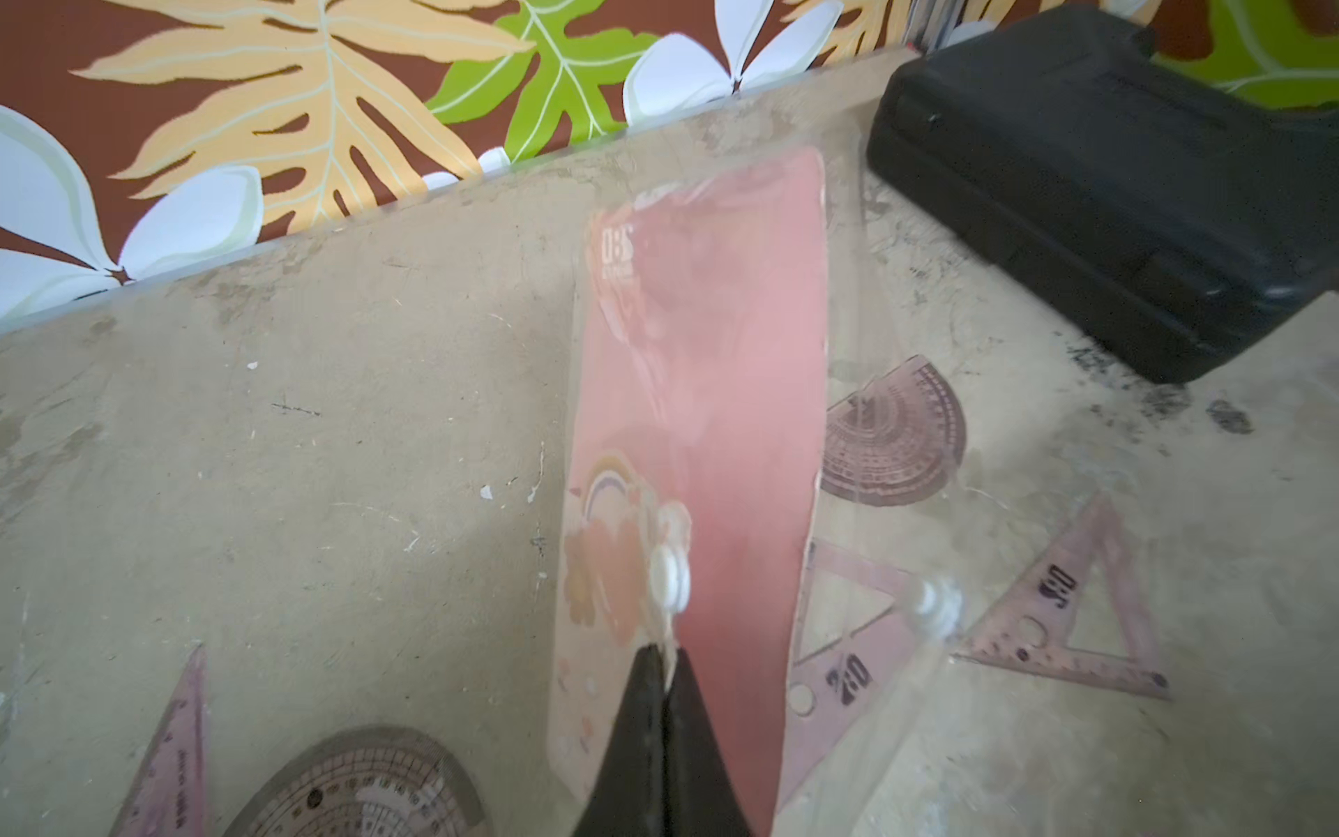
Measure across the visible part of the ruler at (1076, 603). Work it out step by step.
Physical span ≈ 8.4 cm
Edge pixels: (1061, 679), (1099, 493)
Span in pixels = sqrt((1099 - 1061)^2 + (679 - 493)^2) = 190 px
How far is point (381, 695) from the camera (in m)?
0.180
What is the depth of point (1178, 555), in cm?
20.2
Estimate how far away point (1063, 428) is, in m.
0.235
